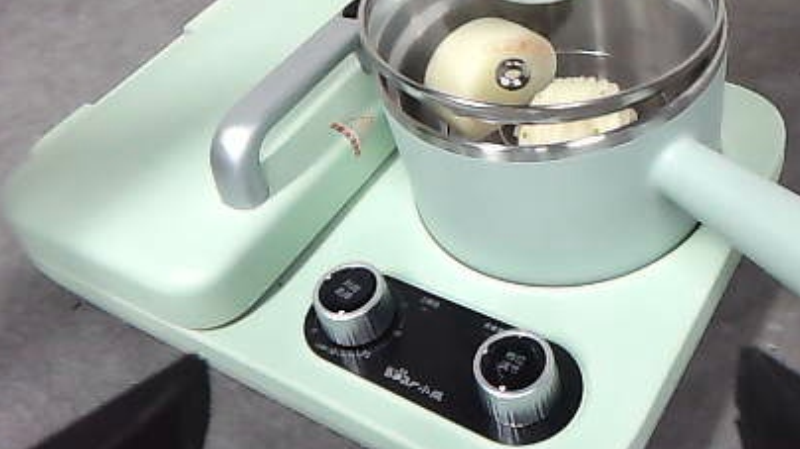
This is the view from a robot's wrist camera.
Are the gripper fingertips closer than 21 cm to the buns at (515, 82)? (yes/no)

no

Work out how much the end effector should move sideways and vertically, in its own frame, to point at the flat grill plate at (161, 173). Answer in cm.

It's 15.7 cm left and 9.4 cm down in the gripper's frame.

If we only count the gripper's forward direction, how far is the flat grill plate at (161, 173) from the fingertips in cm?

It's 31.6 cm.

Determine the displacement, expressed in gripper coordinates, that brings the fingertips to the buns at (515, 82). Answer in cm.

In the end effector's own frame, reaching the buns at (515, 82) takes a move of 2.0 cm right, 3.9 cm down and 29.2 cm forward.

